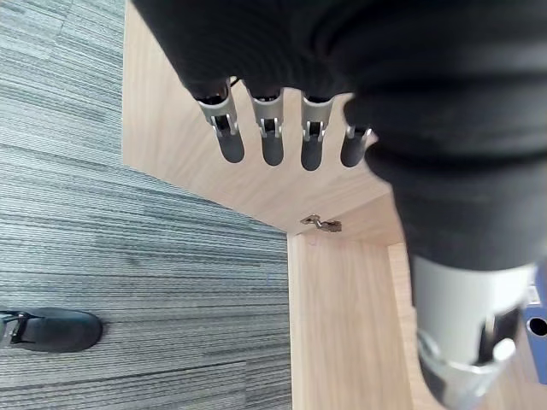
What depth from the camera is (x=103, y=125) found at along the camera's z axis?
1.556 feet

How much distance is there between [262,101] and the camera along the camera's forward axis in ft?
0.447

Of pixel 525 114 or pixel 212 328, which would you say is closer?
pixel 525 114

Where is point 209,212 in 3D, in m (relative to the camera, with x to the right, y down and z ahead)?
(-0.135, -0.014, 0.518)

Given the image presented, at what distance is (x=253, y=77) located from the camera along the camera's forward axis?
0.249 ft

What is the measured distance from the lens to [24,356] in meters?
0.357

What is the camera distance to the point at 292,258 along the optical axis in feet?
1.847

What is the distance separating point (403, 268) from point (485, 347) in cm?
62.1

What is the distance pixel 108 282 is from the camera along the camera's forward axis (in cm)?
41.6

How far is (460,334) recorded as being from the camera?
0.065 metres

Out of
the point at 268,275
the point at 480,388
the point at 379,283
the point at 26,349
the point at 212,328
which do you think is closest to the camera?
the point at 480,388

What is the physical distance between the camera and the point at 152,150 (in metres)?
0.370

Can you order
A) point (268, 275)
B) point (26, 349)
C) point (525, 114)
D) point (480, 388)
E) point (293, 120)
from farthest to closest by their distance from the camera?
point (268, 275) > point (26, 349) > point (293, 120) > point (480, 388) > point (525, 114)

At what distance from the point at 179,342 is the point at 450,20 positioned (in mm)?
498

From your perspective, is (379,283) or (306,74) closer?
(306,74)

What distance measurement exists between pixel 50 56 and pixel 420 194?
65.8cm

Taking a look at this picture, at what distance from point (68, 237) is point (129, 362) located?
0.212m

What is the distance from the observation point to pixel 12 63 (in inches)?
17.18

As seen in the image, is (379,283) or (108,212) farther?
(379,283)

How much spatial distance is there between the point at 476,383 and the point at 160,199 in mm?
496

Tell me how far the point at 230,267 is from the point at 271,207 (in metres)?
0.142

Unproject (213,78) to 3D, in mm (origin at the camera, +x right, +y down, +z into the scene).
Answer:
(-20, -42, 79)

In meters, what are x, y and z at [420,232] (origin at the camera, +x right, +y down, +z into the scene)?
(0.033, 0.003, 0.062)
